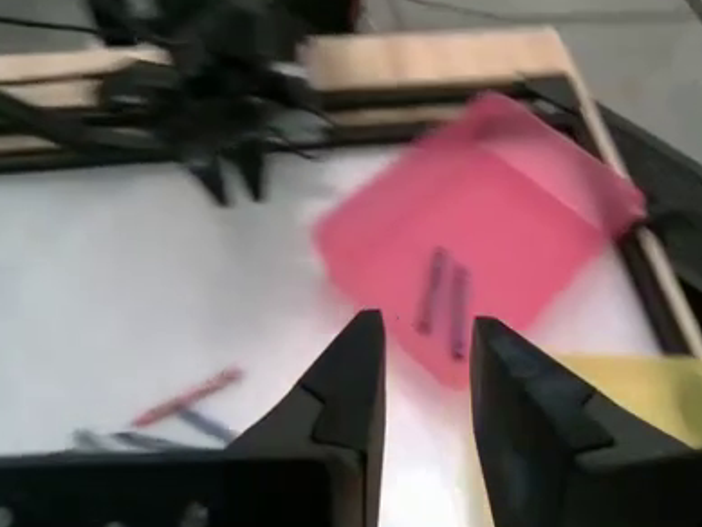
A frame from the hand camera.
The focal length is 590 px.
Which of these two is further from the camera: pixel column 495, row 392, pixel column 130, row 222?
pixel column 130, row 222
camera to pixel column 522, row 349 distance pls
~0.086 meters
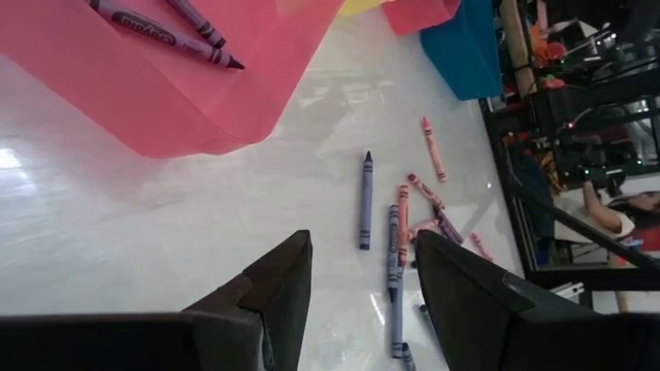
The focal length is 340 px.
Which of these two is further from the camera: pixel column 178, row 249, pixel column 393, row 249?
pixel column 393, row 249
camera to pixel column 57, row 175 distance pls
~0.131 meters
